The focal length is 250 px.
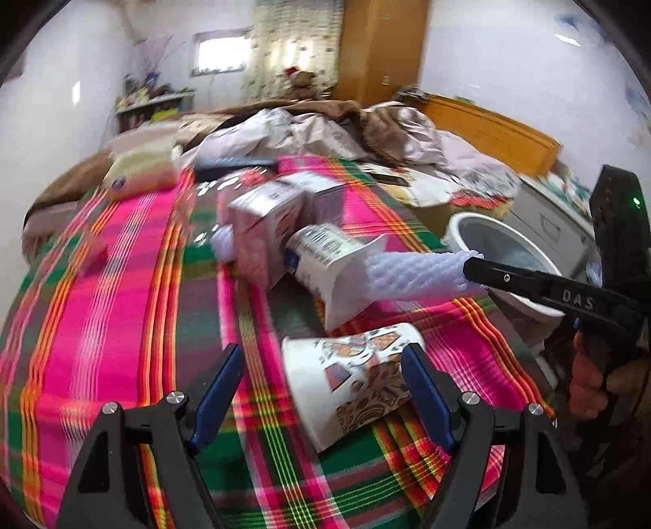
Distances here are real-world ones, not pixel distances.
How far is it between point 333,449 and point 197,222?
211 mm

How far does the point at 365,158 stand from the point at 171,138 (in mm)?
758

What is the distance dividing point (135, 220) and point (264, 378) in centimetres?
27.9

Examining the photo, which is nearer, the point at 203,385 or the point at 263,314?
the point at 203,385

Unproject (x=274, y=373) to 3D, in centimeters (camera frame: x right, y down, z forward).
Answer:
(-3.0, 5.9, 15.0)

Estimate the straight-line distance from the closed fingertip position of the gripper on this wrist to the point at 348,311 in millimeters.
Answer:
57

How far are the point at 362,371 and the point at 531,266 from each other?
0.438 meters

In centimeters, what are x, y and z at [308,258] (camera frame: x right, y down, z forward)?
(-0.9, -1.5, 17.0)

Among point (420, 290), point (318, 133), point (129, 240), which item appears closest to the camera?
point (420, 290)

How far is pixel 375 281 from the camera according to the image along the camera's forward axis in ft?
0.562

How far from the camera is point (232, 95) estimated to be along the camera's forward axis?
191.1 centimetres

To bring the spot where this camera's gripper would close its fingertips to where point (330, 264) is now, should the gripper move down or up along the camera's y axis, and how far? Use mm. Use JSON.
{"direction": "up", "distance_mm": 45}

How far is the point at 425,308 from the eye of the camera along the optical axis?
206 mm

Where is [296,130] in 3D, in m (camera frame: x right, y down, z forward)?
(-0.082, -0.488, 0.705)

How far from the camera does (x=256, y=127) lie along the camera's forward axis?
603 mm

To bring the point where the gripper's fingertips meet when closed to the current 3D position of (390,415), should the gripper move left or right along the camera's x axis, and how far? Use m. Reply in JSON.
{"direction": "right", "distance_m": 0.042}

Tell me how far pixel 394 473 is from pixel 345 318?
114 millimetres

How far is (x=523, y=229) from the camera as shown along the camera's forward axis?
2.374 feet

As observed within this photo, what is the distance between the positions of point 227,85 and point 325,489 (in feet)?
9.399

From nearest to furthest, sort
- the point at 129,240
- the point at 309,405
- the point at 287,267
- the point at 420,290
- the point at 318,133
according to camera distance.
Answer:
the point at 309,405 < the point at 420,290 < the point at 287,267 < the point at 129,240 < the point at 318,133

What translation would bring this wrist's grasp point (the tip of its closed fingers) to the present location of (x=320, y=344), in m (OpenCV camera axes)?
(-0.001, -0.001, 0.001)

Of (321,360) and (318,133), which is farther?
(318,133)

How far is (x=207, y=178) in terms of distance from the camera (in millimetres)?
349

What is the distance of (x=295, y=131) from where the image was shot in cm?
70.2

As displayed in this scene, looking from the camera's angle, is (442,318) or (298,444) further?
(442,318)

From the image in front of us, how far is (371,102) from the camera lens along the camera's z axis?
1647mm

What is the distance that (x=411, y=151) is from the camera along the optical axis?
0.916 meters
